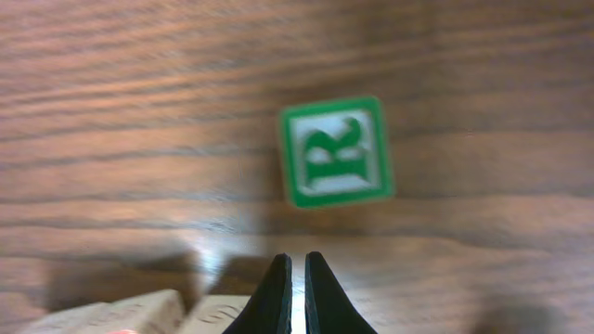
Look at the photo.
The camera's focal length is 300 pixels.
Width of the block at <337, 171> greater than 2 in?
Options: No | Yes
No
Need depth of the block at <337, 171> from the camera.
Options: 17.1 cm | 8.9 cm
8.9 cm
